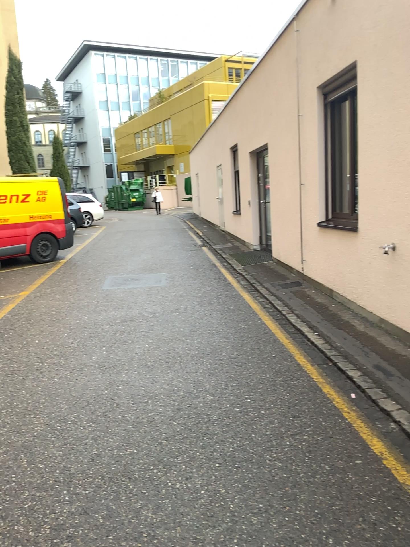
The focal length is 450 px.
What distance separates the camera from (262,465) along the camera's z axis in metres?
2.53

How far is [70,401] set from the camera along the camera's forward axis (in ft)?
11.0

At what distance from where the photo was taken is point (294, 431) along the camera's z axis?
2873mm

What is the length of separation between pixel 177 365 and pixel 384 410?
1.72 m

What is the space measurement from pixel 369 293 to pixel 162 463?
3048 millimetres

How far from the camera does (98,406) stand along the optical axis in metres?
3.29

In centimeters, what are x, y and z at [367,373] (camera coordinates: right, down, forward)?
(130, 85, 362)

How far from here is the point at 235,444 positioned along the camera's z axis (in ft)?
9.02

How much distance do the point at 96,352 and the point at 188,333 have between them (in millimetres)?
972

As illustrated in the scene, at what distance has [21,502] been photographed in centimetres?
231

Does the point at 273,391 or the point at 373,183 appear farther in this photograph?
the point at 373,183

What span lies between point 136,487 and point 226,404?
1027 millimetres

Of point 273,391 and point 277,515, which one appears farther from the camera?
point 273,391

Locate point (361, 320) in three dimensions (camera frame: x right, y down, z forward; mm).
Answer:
(1668, 564, 4828)

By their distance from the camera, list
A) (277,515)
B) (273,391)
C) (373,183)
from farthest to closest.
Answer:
(373,183) > (273,391) > (277,515)

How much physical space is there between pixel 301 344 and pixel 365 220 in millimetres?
1466

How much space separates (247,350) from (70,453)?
78.6 inches

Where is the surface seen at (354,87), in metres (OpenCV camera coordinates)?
(1.59, -1.90, 4.78)

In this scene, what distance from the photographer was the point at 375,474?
243 centimetres

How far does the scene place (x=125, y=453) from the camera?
269 cm

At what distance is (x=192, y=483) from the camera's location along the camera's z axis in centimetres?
241

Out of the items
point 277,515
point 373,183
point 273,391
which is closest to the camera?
point 277,515
